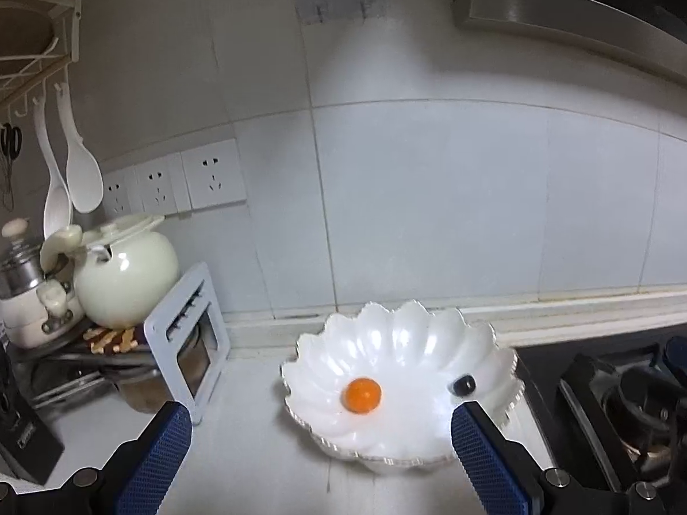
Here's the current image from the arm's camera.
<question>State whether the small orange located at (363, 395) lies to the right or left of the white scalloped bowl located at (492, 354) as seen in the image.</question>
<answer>Left</answer>
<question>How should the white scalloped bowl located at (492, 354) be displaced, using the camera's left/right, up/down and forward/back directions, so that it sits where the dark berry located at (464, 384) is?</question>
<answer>Left by 1.7 inches / down by 1.4 inches / back by 0.4 inches</answer>
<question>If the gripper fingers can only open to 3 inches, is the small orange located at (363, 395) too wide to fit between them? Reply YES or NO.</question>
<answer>NO</answer>
